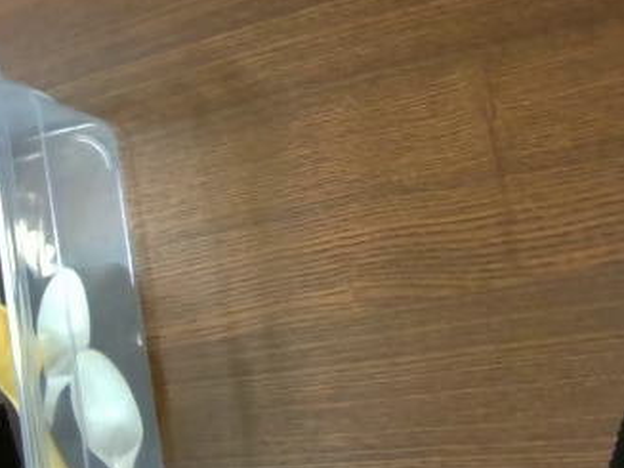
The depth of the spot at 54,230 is 33.9 cm.
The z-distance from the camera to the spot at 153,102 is 32.4 cm.
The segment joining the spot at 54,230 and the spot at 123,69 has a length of 9.5 cm.
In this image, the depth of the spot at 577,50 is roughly 26.7 cm.
